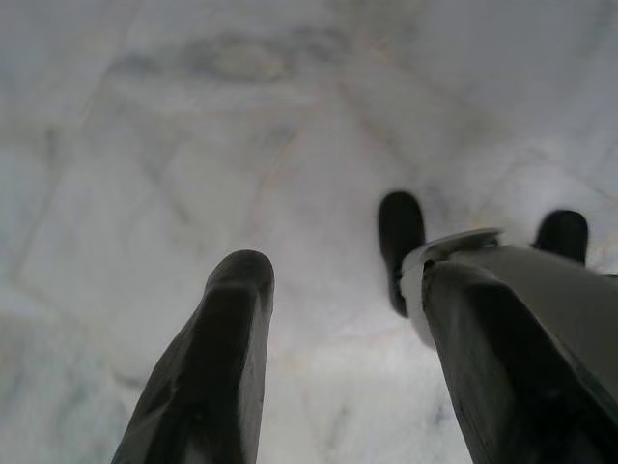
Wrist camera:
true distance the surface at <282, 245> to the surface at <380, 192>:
18.2 cm
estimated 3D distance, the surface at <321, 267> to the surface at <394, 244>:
12.5 cm
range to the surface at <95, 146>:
66.3 cm
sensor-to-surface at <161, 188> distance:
65.4 cm
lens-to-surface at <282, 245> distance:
64.9 cm
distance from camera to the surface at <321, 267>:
64.4 cm
